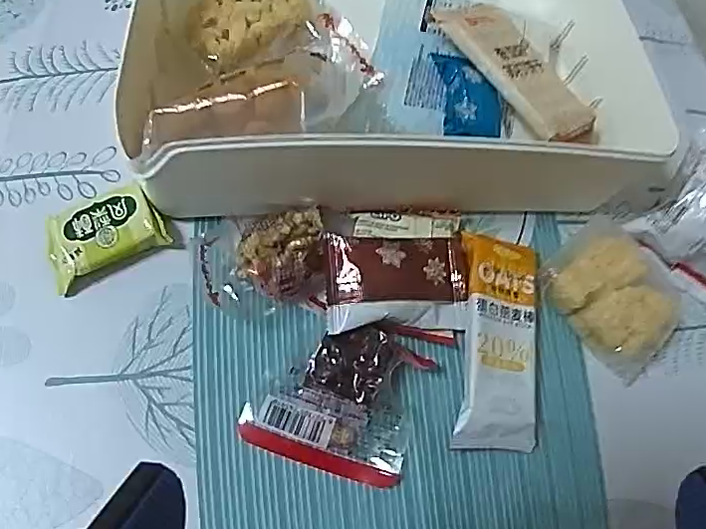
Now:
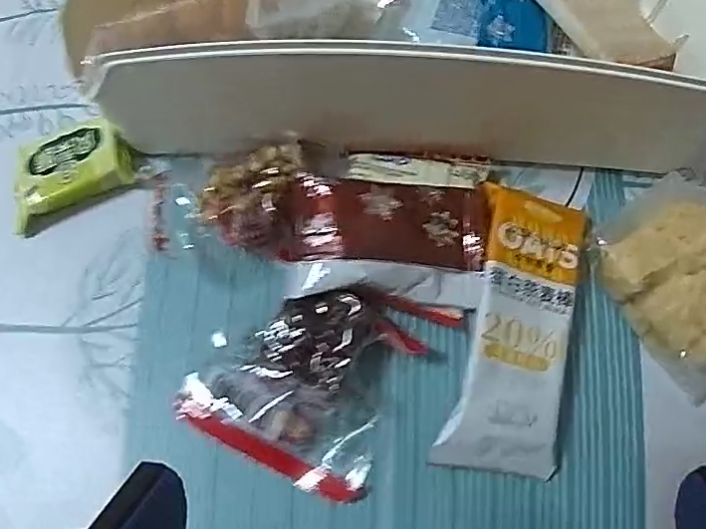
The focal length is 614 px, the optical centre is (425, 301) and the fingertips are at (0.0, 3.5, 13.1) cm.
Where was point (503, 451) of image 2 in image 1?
[500, 434]
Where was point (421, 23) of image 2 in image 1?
[395, 99]
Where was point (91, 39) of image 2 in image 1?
[144, 126]
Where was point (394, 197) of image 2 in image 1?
[401, 250]
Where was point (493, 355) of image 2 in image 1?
[486, 364]
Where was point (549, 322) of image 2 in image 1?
[520, 335]
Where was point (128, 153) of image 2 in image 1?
[160, 218]
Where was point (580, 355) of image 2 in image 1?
[541, 356]
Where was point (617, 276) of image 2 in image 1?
[565, 296]
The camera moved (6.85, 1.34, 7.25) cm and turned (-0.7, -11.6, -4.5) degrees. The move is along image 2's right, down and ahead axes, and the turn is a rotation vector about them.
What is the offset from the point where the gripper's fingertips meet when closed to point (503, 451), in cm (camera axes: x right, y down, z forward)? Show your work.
In image 1: (500, 434)
Lens distortion: small
Corrected for the turn = (500, 434) rotated by (0.7, 11.6, 4.5) degrees = (620, 443)
Parallax in x = 620 − 503 = 117 px
Pixels from centre = 620 − 425 = 195 px
Depth = (focal length × move right − pixels from centre × move ahead) / parallax = (614 × 6.85 − 195 × 7.25) / 117 = (4205.9 − 1413.75) / 117 = 2792.15 / 117 = 23.9 cm
Right of the camera ≈ 3.1 cm
Down from the camera ≈ 6.0 cm
From the fingertips = (right, down, depth) − fingertips = (3.1, 6.0, 23.9) − (0.0, 3.5, 13.1) = (3.1, 2.5, 10.8) cm
Between the fingers? no
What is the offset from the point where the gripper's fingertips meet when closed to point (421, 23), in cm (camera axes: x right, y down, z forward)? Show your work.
In image 1: (395, 99)
Lens distortion: large, but it has little effect on this depth
Corrected for the turn = (395, 99) rotated by (0.7, 11.6, 4.5) degrees = (537, 91)
Parallax in x = 537 − 421 = 116 px
Pixels from centre = 537 − 425 = 112 px
Depth = (focal length × move right − pixels from centre × move ahead) / parallax = (614 × 6.85 − 112 × 7.25) / 116 = (4205.9 − 812) / 116 = 3393.9 / 116 = 29.3 cm
Right of the camera ≈ -0.2 cm
Down from the camera ≈ -14.3 cm
From the fingertips = (right, down, depth) − fingertips = (-0.2, -14.3, 29.3) − (0.0, 3.5, 13.1) = (-0.2, -17.8, 16.2) cm
Between the fingers? no
